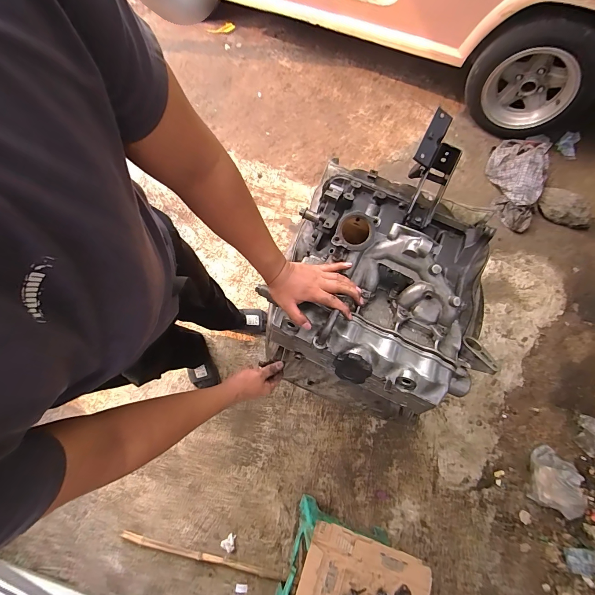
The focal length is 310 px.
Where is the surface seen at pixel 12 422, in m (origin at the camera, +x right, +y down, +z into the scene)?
(-0.182, 0.080, 0.198)

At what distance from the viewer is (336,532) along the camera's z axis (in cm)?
74.0

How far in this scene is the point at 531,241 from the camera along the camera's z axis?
140.6 cm

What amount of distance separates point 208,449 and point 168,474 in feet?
0.542

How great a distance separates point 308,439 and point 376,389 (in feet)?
2.521

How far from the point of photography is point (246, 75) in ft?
5.407

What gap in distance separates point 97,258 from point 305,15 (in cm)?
179.9

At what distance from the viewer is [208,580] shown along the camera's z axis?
1067 millimetres

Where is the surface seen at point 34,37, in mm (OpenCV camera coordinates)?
(-134, -133, 158)

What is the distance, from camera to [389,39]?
1.412 metres

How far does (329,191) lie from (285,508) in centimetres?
111.7

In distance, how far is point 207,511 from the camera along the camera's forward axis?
3.706ft

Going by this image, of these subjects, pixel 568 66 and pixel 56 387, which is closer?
pixel 56 387

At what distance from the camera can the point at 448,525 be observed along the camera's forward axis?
1115mm

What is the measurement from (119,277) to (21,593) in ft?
3.277

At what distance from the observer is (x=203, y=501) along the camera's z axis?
1139mm

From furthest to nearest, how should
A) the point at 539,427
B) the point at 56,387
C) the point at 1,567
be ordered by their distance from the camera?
the point at 539,427
the point at 1,567
the point at 56,387

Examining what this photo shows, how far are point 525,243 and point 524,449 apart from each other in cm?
87.0

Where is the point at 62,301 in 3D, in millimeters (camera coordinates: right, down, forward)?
(-170, 3, 224)

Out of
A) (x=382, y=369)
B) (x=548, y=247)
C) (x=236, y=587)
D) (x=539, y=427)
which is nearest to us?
(x=382, y=369)

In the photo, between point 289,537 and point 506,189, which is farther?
point 506,189

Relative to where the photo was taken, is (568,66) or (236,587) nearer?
(236,587)

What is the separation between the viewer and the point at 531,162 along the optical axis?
54.57 inches
